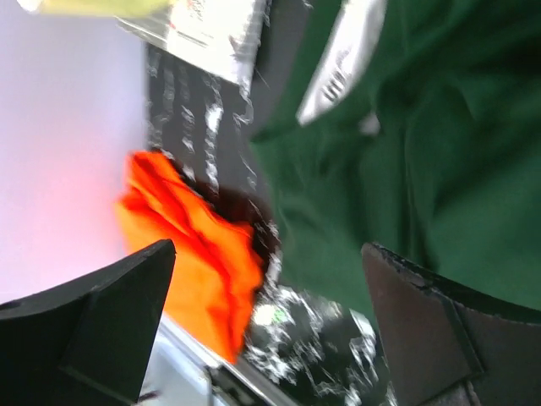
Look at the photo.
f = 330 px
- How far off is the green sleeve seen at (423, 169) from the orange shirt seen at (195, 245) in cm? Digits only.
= 25.9
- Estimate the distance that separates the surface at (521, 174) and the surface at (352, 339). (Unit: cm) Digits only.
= 21.0
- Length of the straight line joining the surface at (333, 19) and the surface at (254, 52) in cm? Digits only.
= 7.3
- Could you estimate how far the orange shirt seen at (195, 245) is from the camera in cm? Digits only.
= 36.0
